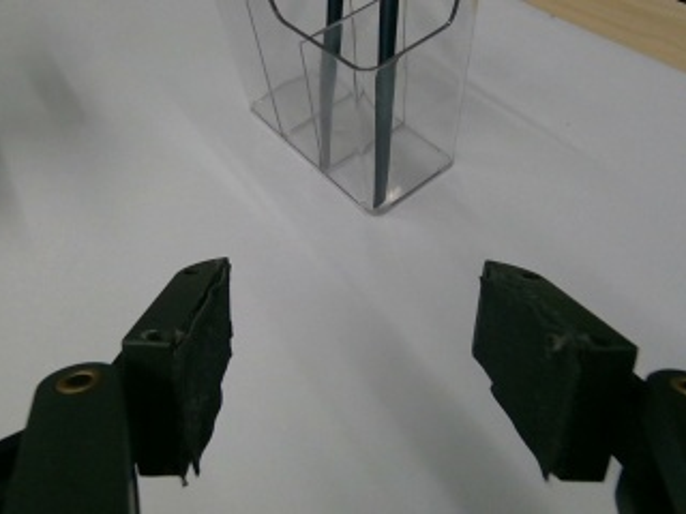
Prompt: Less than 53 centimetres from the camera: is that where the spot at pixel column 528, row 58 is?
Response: Yes.

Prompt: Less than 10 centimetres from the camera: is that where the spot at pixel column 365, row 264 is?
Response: No.

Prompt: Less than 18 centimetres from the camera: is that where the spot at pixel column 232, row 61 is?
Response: No.

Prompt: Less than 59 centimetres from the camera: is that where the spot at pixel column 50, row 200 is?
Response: Yes.

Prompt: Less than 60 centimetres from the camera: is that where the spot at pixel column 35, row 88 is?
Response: Yes.

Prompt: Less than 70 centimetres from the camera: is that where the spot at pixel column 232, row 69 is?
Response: Yes.

